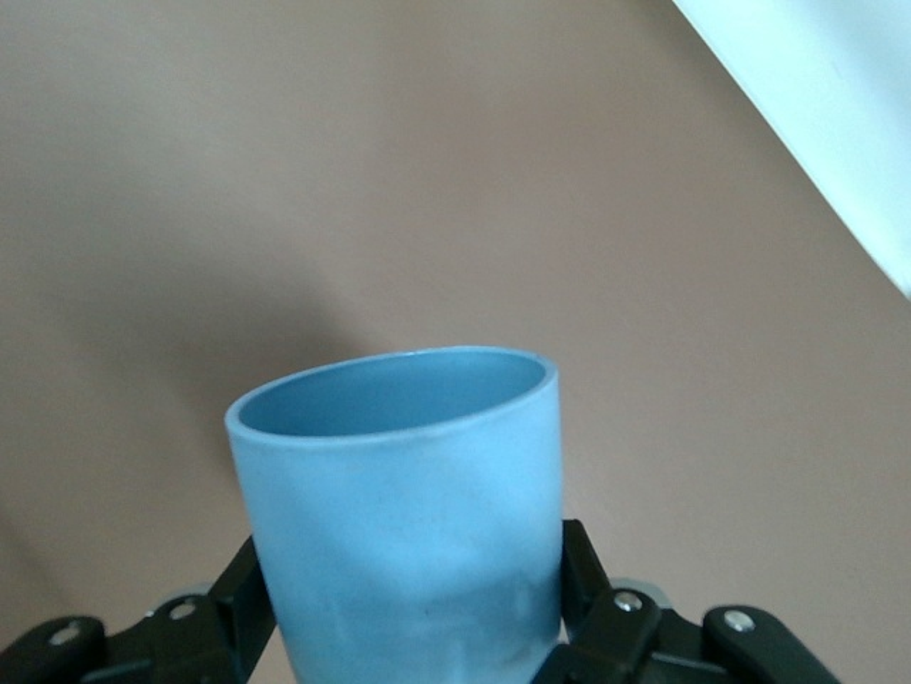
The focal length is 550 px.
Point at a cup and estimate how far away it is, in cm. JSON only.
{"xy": [400, 478], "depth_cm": 10.1}
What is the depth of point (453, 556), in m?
0.106
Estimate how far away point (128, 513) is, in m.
0.271
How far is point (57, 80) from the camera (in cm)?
28.2
